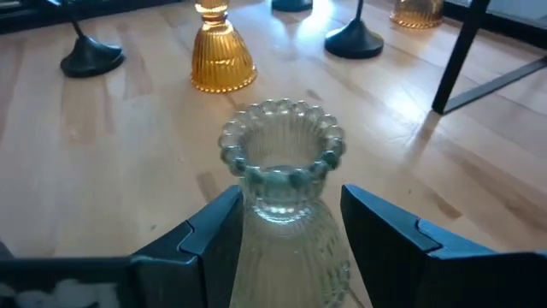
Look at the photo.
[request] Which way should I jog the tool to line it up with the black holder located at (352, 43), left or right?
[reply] right
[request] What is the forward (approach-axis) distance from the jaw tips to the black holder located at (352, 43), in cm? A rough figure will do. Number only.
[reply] 23
